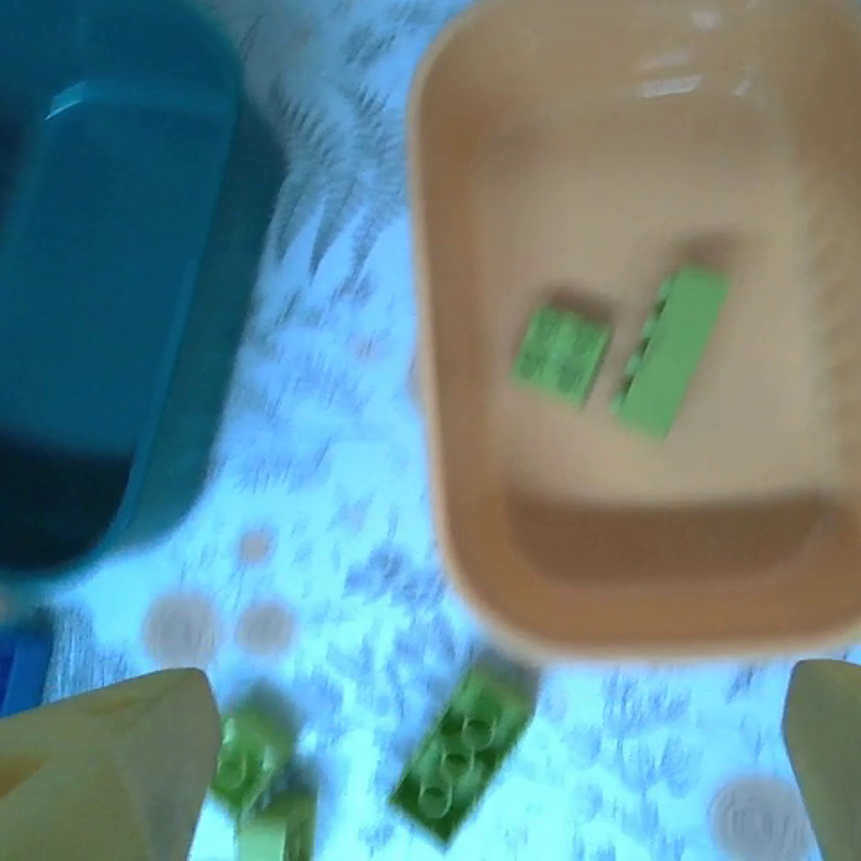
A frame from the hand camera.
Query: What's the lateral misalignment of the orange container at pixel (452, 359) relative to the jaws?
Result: Left: 15 mm.
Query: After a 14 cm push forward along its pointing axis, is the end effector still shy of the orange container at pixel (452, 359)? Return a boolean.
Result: True
